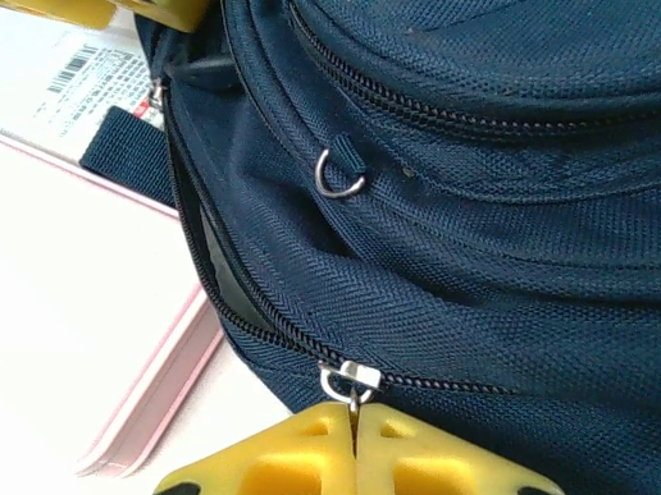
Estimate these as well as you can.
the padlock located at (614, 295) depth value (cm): not visible
